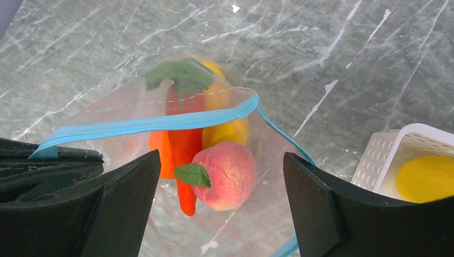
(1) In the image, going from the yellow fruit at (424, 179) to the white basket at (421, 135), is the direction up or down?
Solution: Up.
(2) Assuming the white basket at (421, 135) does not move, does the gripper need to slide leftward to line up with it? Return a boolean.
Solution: False
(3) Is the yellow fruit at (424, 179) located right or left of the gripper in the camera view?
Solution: Right.
